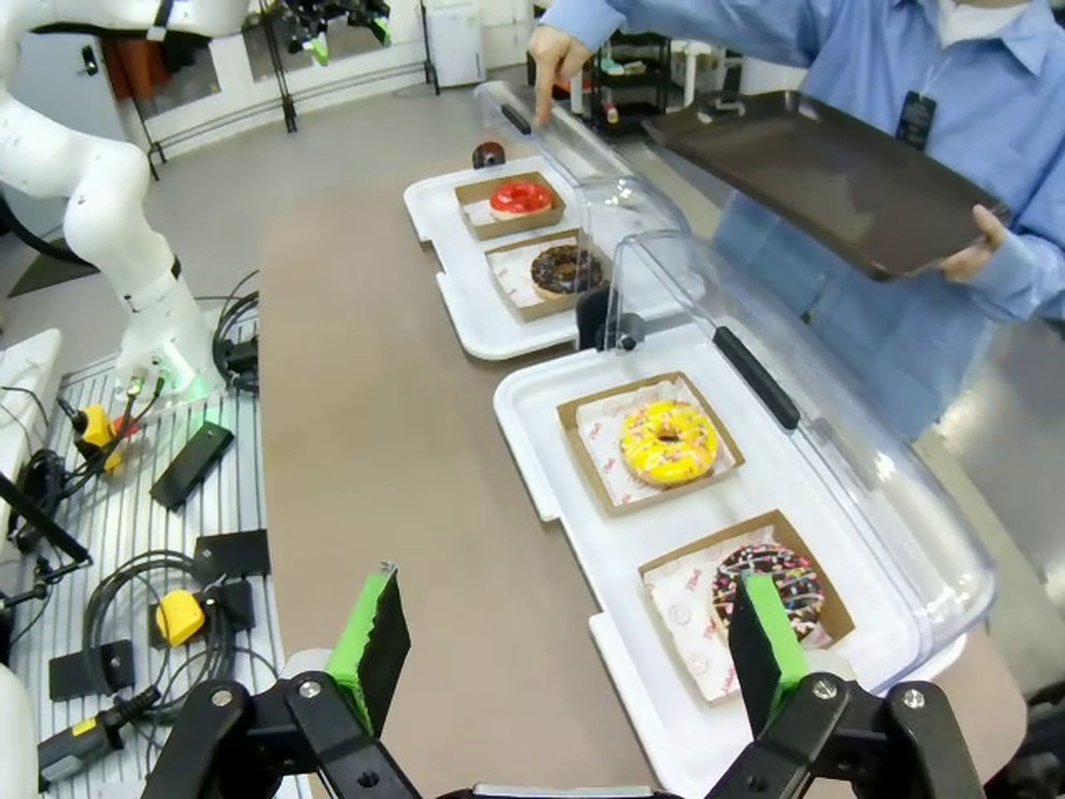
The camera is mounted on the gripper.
would the yellow donut at (x=666, y=440) be more than 17 centimetres across
(A) Yes (B) No
-> B
The sprinkled donut at (x=797, y=585) — depth?
(A) 43.8 centimetres (B) 89.7 centimetres
-> A
Tell which is farther away: the worktop or the yellow donut at (x=666, y=440).
(A) the worktop (B) the yellow donut
-> A
